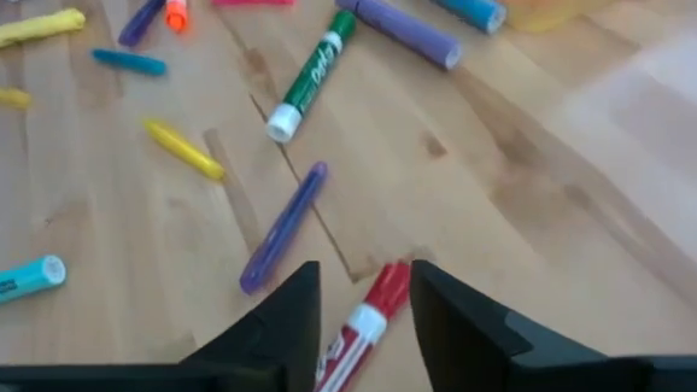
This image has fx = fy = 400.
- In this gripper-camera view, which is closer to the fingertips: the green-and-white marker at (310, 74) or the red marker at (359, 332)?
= red marker
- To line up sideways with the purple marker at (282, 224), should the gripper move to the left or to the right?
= left
